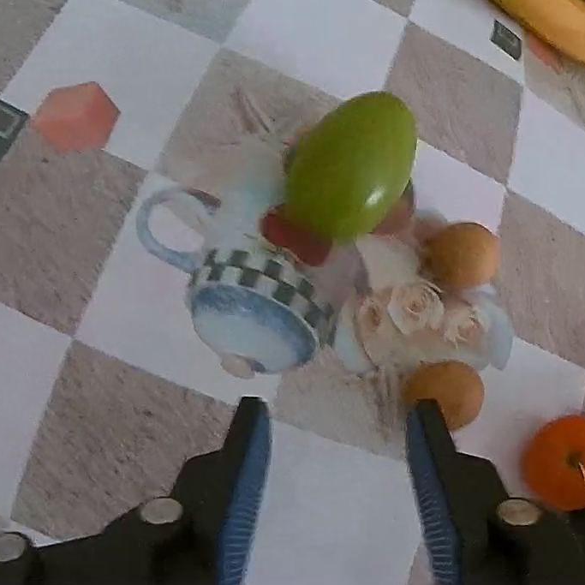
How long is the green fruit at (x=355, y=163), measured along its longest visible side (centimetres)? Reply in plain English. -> Judging from the image, the green fruit at (x=355, y=163) is about 5.2cm long.
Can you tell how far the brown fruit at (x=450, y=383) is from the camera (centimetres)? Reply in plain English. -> In camera coordinates, the brown fruit at (x=450, y=383) has a depth of 16.4cm.
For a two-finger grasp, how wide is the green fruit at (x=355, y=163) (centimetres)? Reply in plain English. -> Side to side, the width of the green fruit at (x=355, y=163) is about 3.7cm.
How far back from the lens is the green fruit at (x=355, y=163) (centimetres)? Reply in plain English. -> The distance from the camera to the green fruit at (x=355, y=163) comes out to 16.0cm.
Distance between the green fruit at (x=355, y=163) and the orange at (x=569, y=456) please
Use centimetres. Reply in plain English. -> The green fruit at (x=355, y=163) and the orange at (x=569, y=456) are 12.8cm apart.
